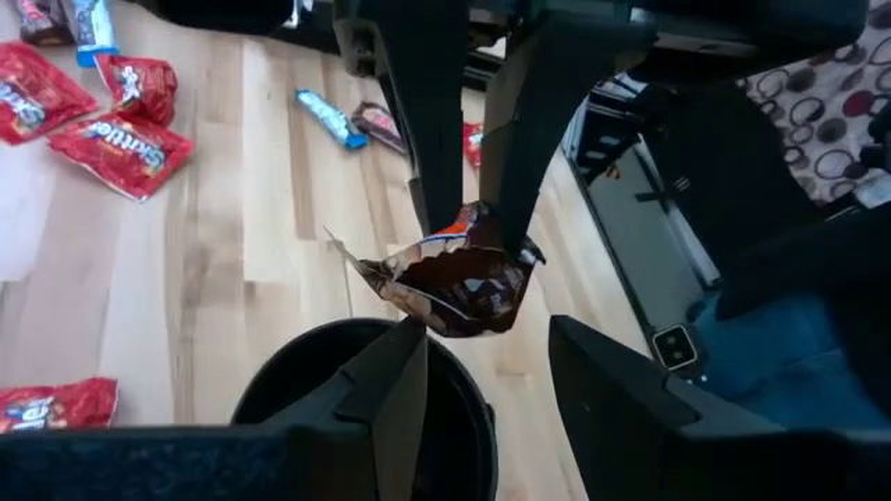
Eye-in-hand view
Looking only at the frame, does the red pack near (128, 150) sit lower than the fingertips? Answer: no
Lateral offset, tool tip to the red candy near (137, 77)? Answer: left by 289 mm
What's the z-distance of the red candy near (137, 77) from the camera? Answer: 397 mm
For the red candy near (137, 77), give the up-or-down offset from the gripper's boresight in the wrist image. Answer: up by 69 mm
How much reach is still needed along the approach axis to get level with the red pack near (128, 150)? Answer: 274 mm
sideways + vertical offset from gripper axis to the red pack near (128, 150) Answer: left by 273 mm; up by 11 mm
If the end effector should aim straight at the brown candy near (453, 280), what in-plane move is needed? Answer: left by 9 mm; up by 13 mm
